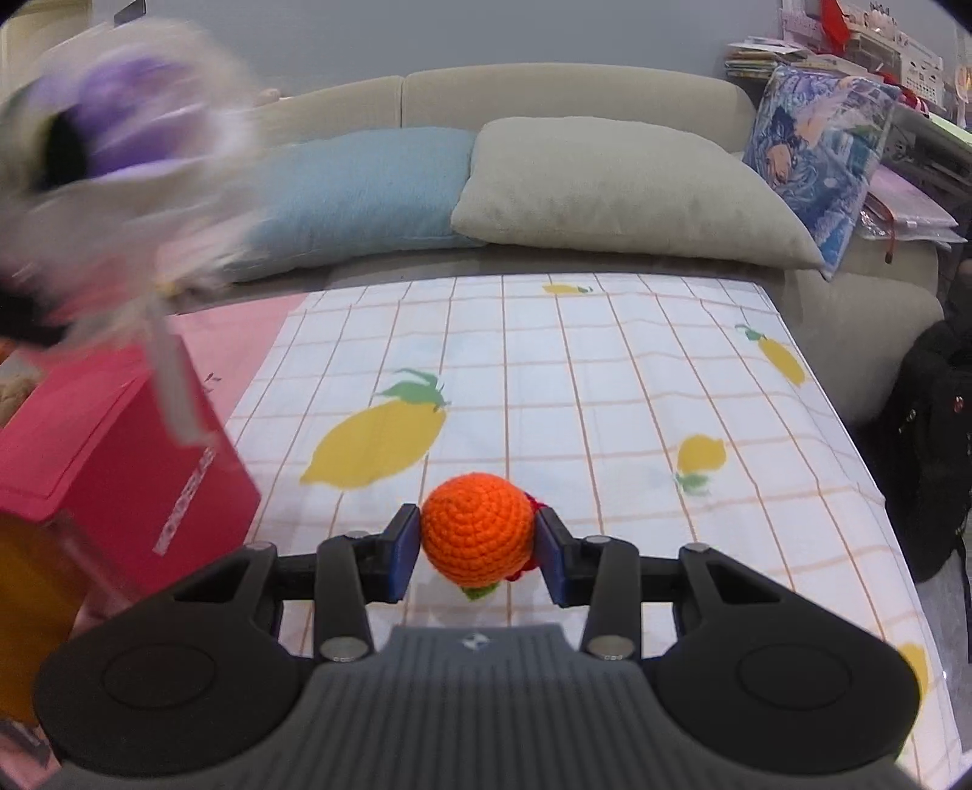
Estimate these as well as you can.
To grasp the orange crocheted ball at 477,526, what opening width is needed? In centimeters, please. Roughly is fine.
Best guess: 4 centimeters.

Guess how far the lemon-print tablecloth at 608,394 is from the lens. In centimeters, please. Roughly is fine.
Estimated at 31 centimeters.

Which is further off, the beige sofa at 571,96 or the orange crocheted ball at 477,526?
It's the beige sofa.

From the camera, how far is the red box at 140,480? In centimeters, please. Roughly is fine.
Close to 15 centimeters.

